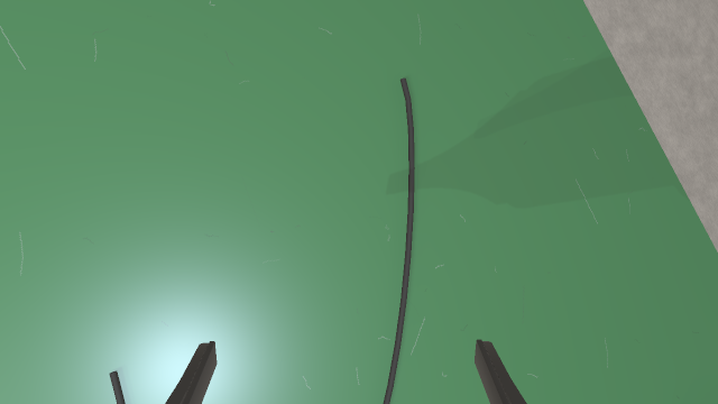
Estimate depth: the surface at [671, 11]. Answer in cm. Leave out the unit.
162.2

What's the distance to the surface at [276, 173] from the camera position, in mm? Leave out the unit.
275

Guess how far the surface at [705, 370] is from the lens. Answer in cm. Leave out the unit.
36.9

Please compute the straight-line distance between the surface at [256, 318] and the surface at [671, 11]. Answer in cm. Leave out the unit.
183.1

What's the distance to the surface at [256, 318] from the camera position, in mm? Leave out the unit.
265

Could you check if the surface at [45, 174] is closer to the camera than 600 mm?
Yes

